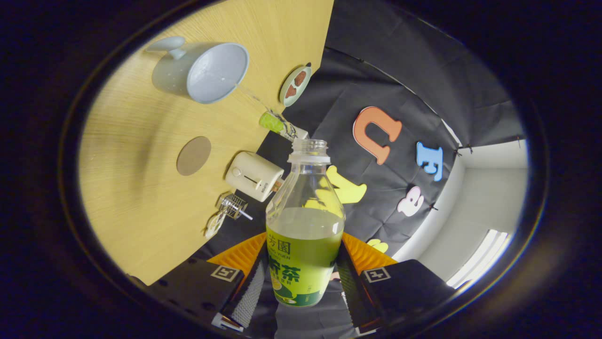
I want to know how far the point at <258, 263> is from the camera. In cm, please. I'd say 9 centimetres.
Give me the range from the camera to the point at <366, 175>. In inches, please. Close to 33 inches.
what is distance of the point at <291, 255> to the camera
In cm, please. The point at <291, 255> sits about 9 centimetres away.
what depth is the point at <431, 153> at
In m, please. Maybe 0.81 metres.
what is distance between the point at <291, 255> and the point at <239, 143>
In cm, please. 58 centimetres or so.
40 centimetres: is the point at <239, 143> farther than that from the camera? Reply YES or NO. YES.
